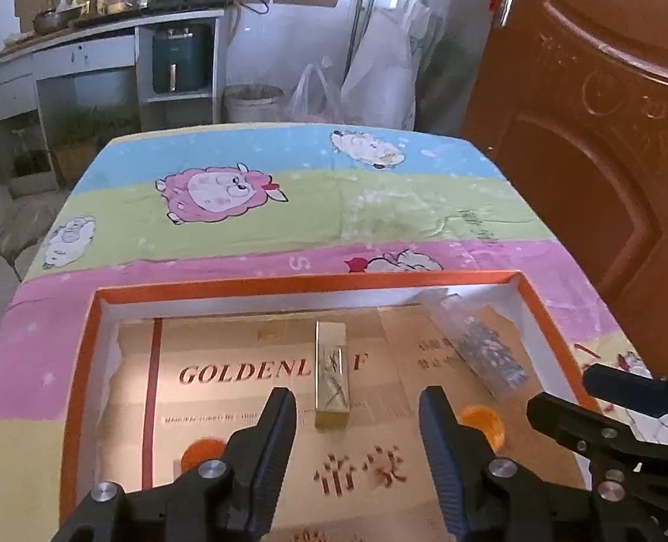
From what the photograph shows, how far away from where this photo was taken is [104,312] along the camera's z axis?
8.06 inches

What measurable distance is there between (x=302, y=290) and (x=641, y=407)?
20.9 cm

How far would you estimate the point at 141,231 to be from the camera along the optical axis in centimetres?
29.3

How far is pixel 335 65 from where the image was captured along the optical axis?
171.0 centimetres

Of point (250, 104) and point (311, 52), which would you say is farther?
point (311, 52)

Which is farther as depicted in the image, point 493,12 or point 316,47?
point 316,47

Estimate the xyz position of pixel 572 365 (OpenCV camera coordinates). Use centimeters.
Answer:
(15.5, 5.9, 20.3)

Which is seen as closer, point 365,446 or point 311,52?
point 365,446

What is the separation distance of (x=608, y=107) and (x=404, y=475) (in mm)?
668

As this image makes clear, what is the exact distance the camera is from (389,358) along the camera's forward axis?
225 millimetres

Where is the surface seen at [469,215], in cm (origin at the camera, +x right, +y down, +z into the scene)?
(14.0, -6.0, 37.3)

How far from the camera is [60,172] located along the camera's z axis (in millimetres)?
1372

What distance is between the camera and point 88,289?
9.42 inches

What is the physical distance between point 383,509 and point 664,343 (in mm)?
549

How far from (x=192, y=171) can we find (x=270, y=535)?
348mm

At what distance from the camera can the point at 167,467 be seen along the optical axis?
159mm

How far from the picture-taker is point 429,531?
14.9 centimetres
